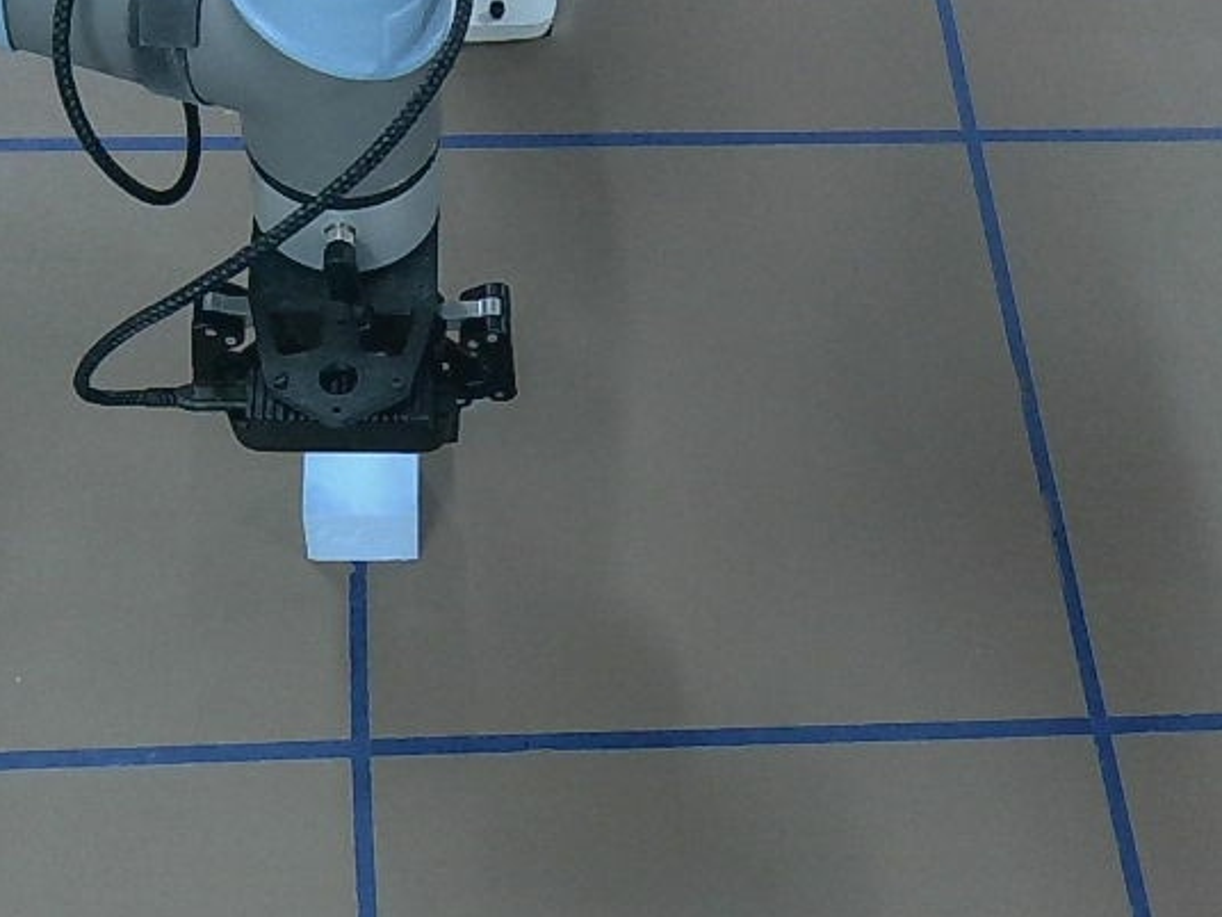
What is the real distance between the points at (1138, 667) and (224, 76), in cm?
61.5
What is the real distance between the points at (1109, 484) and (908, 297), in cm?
16.4
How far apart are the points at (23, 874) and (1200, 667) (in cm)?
64.7
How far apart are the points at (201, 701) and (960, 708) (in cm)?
41.1
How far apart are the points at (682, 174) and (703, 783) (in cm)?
40.0
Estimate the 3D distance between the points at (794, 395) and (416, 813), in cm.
33.9
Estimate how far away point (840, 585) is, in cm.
88.7
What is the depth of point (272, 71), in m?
0.526
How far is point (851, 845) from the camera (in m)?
0.827
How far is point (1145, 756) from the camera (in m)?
0.854
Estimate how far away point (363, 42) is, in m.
0.510
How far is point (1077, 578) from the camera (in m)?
0.894
